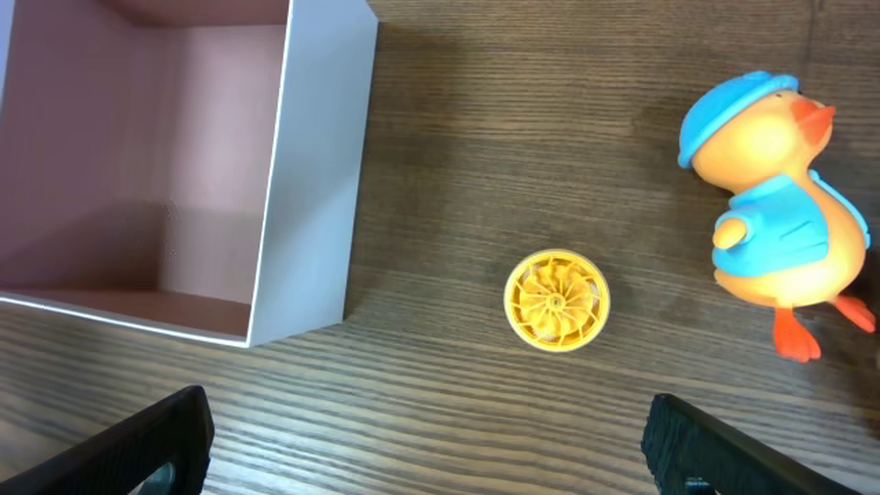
Question: Please report the up or down distance, in the wrist camera image, between the gripper's pointing line and the blue cap. (Unit: inches) A rough figure will do. Spell it out.
Answer: Two inches up.

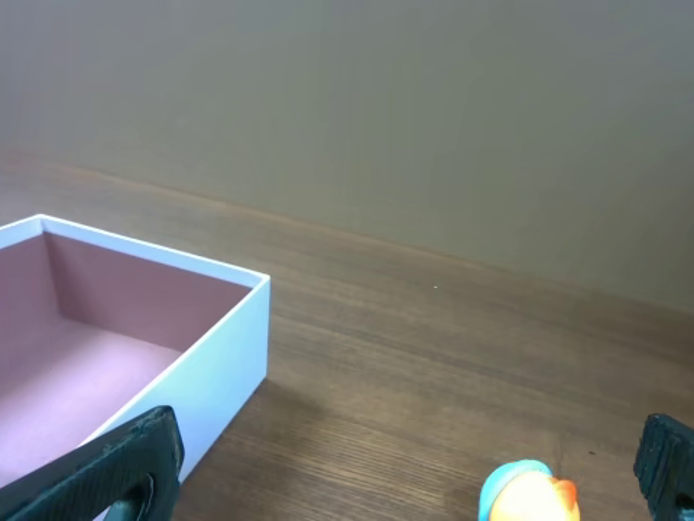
Question: Please report the up or down distance, in the wrist camera image, between the gripper's pointing line and the blue cap. (Unit: inches) A rough figure will do. Spell it out.
Answer: Six inches down.

